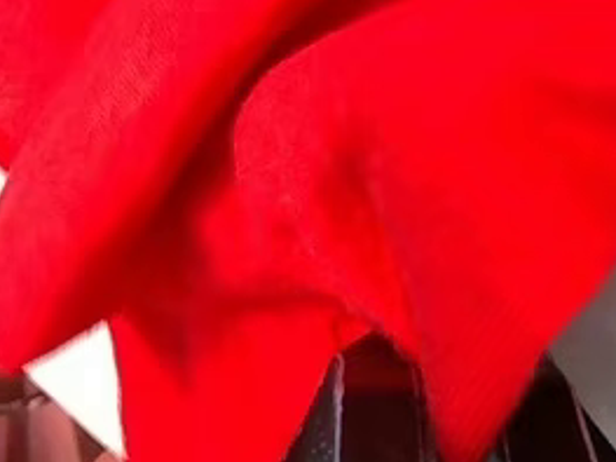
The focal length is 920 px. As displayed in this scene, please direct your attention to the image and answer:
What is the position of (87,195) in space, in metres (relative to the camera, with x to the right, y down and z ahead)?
(-0.023, -0.004, 0.099)

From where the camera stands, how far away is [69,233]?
0.101 meters

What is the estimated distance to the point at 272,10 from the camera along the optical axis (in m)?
0.084

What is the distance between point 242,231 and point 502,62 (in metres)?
0.037

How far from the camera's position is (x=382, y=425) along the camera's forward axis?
0.067m

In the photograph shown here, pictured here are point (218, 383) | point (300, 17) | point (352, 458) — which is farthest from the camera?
point (218, 383)

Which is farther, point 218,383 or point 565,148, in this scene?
point 218,383

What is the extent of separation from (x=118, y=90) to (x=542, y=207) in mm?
46

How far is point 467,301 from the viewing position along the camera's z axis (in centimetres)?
6.9

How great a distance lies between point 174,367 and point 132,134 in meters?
0.040

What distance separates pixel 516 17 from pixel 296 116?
0.063 feet

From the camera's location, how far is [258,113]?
8.1 cm

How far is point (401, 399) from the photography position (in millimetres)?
68

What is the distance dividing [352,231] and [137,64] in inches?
1.25

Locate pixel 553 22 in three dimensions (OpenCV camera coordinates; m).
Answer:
(0.019, -0.016, 0.070)

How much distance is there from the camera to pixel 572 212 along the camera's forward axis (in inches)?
2.80

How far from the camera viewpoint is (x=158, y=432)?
131 millimetres

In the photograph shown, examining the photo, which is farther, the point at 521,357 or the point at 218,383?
the point at 218,383

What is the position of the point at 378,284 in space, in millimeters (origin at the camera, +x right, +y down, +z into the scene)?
(6, 4, 73)

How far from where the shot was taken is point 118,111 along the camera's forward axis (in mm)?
95

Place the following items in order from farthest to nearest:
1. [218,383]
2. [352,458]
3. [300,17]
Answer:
[218,383] > [300,17] > [352,458]
